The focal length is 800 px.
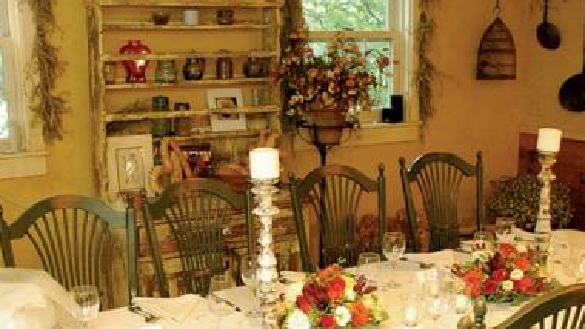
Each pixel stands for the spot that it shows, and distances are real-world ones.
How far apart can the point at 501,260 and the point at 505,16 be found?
291 centimetres

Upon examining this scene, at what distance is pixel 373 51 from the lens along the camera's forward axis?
4628 mm

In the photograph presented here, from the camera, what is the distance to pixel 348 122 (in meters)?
4.13

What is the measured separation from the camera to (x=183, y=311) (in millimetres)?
2473

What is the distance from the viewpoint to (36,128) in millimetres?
3651

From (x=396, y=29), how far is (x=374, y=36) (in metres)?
0.17

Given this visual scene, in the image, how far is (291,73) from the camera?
160 inches

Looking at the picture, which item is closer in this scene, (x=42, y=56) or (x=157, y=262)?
(x=157, y=262)

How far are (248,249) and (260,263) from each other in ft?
2.12

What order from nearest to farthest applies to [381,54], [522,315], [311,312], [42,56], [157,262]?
1. [522,315]
2. [311,312]
3. [157,262]
4. [42,56]
5. [381,54]

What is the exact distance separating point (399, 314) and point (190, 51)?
6.60 feet

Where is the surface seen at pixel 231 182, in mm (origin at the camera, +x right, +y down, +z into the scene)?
(-289, 86, 3818)

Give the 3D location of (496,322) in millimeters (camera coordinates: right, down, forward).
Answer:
(624, 482, 2399)

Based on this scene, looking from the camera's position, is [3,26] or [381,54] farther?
[381,54]

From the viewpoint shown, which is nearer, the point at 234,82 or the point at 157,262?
the point at 157,262

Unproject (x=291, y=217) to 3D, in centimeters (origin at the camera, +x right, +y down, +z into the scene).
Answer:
(0, 27, 397)

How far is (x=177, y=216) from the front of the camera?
2975 mm

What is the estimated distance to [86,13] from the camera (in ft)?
12.1

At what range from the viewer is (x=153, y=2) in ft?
12.0

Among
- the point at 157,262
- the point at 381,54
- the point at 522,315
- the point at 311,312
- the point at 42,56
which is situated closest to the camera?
the point at 522,315

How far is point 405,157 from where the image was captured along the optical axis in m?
4.79

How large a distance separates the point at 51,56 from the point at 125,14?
1.34 ft

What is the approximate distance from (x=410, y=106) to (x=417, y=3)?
1.99ft
